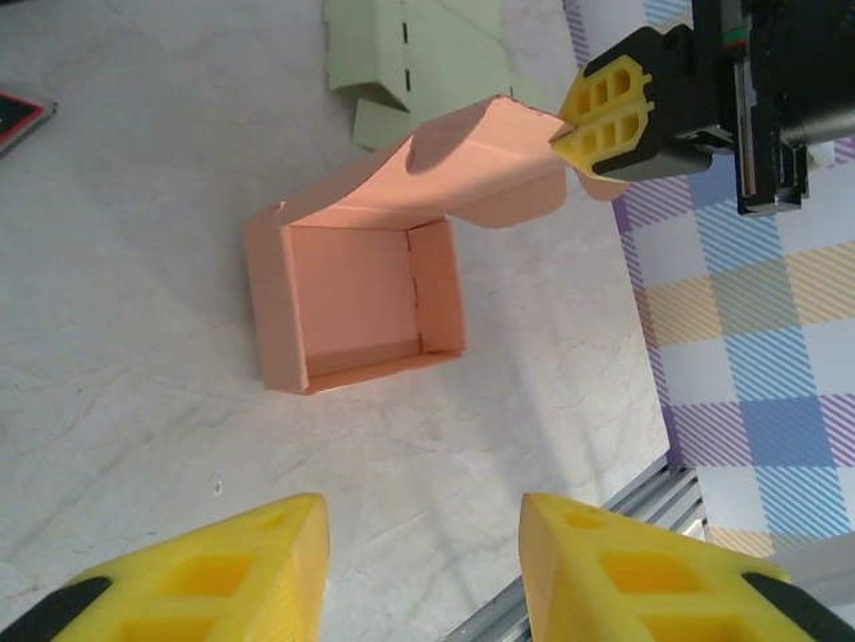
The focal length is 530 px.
How far does the hand have to reach forward to get level with the box @ (357, 301)? [millimetres]
=> 278
am I lined up on the box @ (357, 301) to within 50 mm
Write 1 for yes and 0 for no.
=> 0
